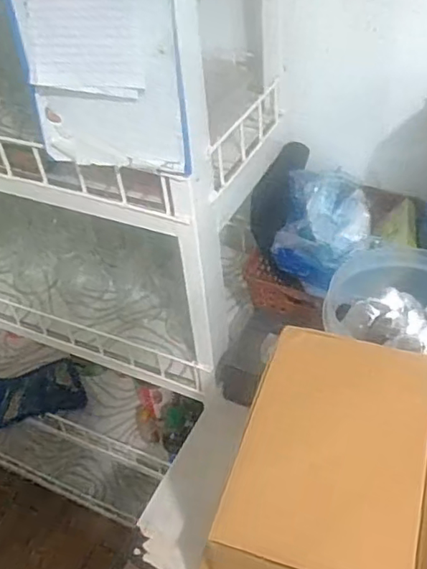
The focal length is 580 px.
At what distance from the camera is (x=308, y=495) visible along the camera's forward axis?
1.396ft

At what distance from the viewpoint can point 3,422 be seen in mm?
1148

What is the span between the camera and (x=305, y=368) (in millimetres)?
501

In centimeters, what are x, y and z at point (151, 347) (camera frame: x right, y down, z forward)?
(-9.2, 9.4, 87.5)

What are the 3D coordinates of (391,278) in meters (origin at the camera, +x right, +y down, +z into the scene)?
(0.206, -0.008, 0.662)

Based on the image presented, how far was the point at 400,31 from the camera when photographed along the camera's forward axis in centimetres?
73.1

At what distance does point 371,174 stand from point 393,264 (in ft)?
0.904

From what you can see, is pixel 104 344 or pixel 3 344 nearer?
pixel 104 344

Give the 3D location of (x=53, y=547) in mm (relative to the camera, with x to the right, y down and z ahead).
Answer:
(-398, 656, 1487)

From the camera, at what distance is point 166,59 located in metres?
0.474

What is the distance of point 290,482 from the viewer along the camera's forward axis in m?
0.432

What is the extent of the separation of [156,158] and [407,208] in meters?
0.421

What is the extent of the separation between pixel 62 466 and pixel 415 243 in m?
1.189

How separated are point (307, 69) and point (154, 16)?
0.413 meters

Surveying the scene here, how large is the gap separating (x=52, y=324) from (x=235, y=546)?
60.3 cm

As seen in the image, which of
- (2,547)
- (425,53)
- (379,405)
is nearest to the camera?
(379,405)

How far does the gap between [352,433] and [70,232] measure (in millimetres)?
674

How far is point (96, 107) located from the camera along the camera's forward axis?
21.06 inches

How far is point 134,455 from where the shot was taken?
1.140 m

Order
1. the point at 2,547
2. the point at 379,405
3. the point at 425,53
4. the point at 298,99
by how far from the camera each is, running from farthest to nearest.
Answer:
the point at 2,547, the point at 298,99, the point at 425,53, the point at 379,405

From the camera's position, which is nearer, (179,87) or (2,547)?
(179,87)

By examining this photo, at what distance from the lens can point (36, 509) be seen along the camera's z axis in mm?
1522
